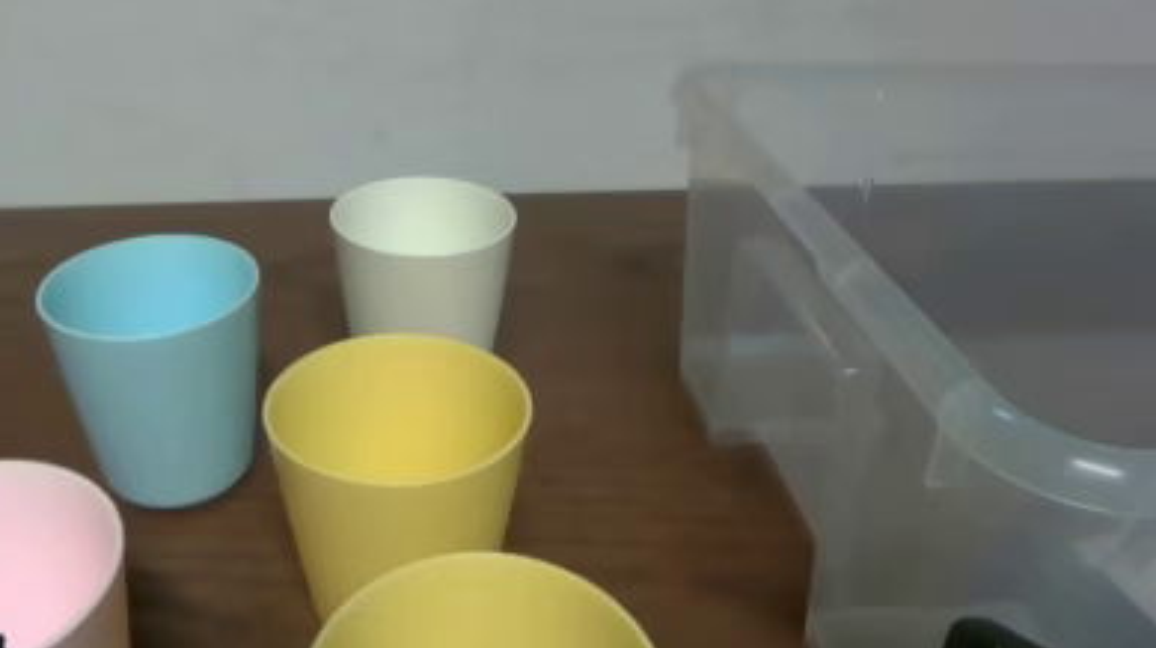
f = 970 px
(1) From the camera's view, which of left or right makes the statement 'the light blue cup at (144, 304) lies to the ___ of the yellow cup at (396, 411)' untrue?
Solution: right
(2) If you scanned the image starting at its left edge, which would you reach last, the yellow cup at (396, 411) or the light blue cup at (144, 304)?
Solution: the yellow cup
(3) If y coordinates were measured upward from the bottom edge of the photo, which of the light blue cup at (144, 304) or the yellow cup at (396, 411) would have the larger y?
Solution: the light blue cup
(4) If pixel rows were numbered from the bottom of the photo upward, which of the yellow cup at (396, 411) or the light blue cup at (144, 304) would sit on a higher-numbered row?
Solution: the light blue cup
